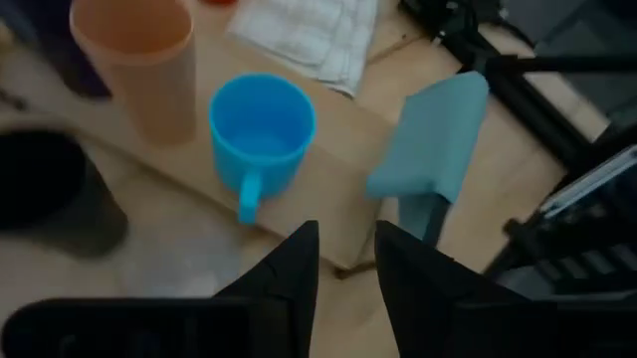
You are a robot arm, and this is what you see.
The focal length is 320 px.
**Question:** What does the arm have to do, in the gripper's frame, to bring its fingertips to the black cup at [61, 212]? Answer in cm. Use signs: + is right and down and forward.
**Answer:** -17.2, 3.0, 8.3

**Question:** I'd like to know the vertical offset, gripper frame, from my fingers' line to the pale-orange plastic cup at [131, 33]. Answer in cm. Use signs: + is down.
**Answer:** -8.0

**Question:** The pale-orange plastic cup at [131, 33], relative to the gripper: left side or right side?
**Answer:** left

